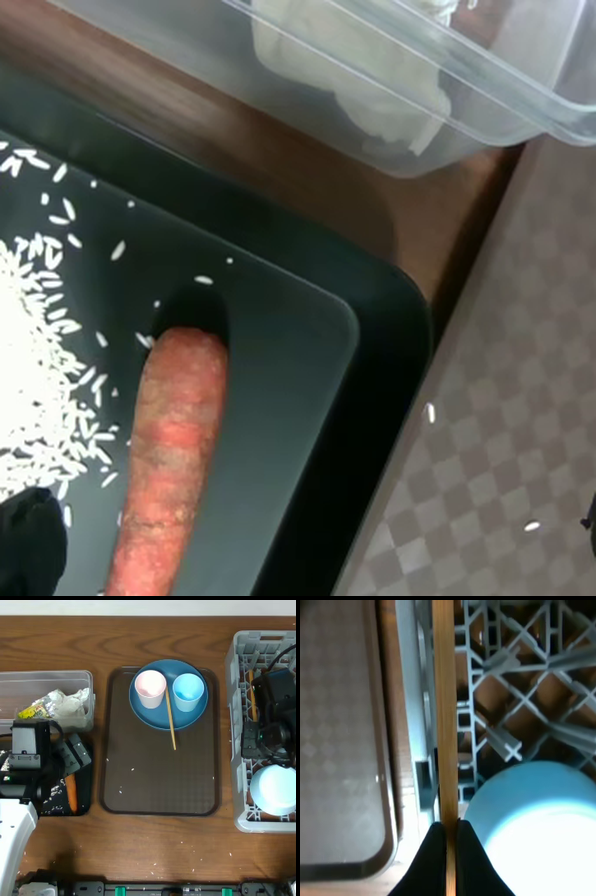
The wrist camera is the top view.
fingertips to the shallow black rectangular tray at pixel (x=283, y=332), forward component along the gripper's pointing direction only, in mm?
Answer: In the gripper's forward direction, the gap from the tips to the shallow black rectangular tray at pixel (x=283, y=332) measures 114 mm.
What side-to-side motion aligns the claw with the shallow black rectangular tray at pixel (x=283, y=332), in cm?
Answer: Centering the tool tip on the shallow black rectangular tray at pixel (x=283, y=332) calls for a sideways translation of 1.4 cm left.
